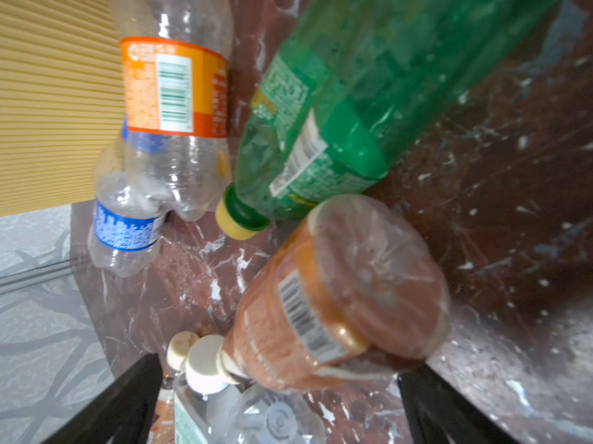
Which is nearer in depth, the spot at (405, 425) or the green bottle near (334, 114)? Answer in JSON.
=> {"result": "green bottle near (334, 114)"}
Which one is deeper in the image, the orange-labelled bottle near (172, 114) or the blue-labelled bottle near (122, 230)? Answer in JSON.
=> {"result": "blue-labelled bottle"}
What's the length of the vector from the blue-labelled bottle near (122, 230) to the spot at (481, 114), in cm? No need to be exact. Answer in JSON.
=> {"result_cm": 24}
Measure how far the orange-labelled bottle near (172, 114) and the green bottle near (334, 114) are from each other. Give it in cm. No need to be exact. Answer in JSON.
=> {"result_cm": 9}
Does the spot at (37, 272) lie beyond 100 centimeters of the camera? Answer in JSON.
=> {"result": false}
